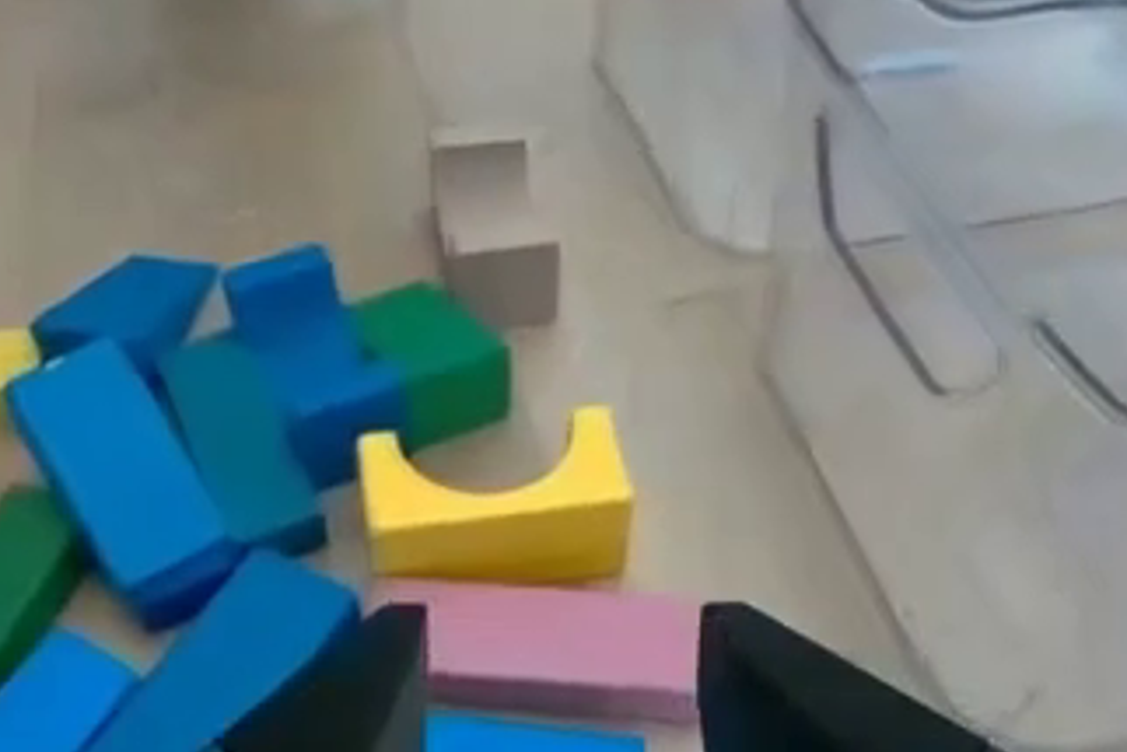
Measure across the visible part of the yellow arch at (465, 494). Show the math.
Physical size ≈ 6.1 cm
Opposite edges: (362, 494), (631, 494)
Size in the image = 631 - 362 = 269 px
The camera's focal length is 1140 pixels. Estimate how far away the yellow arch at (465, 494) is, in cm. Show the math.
Depth = focal length * physical size / size in the image = 1140 * 6.1 / 269 = 25.9 cm
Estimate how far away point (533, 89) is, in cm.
41.5
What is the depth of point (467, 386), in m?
0.294
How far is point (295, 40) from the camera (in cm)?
44.4
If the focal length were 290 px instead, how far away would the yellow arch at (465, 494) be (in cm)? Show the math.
Depth = focal length * physical size / size in the image = 290 * 6.1 / 269 = 6.6 cm
